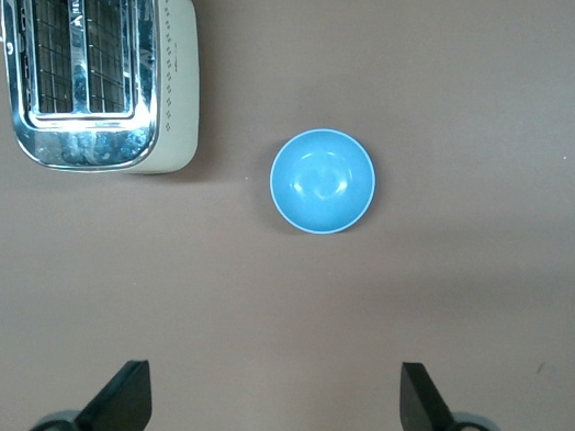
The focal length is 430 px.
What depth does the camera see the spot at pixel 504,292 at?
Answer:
592 millimeters
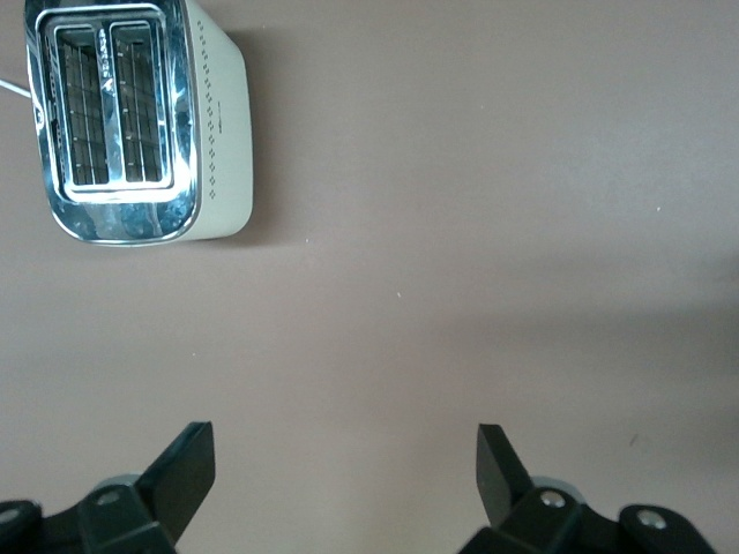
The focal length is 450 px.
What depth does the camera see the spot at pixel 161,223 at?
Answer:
427 millimeters
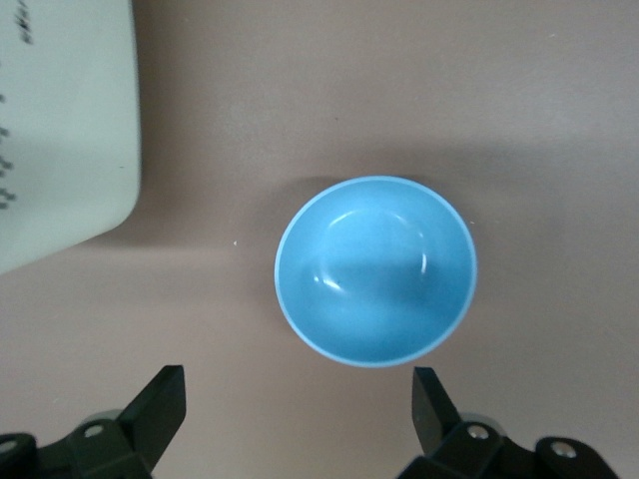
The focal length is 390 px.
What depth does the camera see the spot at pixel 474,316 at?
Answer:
317 millimeters
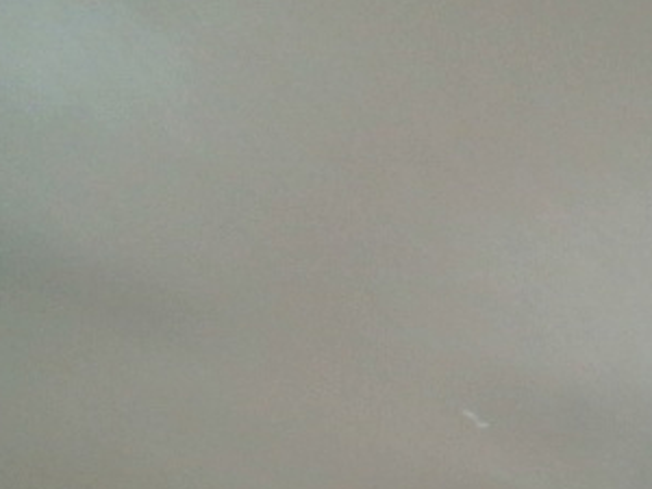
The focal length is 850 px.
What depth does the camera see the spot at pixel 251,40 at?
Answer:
441 millimeters
